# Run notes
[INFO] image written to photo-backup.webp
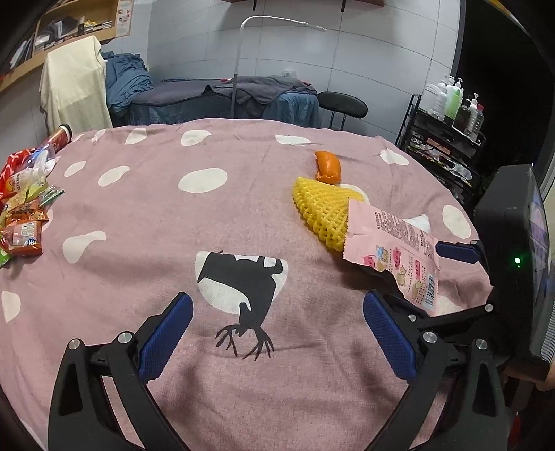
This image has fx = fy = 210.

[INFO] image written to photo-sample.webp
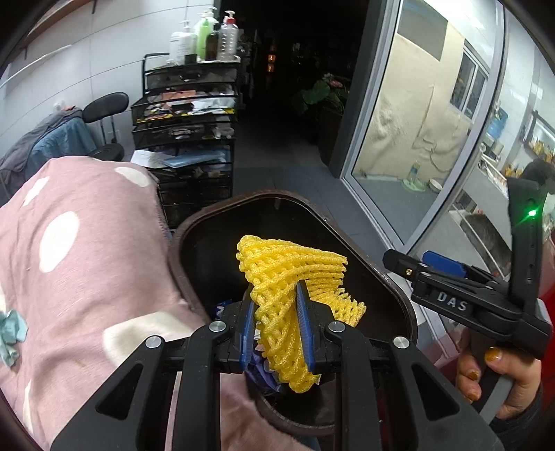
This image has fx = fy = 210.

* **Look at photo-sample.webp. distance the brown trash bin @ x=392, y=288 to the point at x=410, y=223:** 136.6 cm
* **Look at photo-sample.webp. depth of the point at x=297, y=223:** 33.0 cm
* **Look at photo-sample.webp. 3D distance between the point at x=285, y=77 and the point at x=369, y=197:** 254.1 cm
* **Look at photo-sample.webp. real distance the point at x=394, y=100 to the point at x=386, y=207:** 81.1 cm
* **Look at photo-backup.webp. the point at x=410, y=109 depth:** 91.0 cm
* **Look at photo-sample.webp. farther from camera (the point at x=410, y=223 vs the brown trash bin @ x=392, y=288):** the point at x=410, y=223
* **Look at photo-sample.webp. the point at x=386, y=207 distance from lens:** 139.7 cm
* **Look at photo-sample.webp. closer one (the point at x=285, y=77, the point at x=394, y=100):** the point at x=394, y=100
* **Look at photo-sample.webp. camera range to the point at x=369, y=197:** 138.1 cm
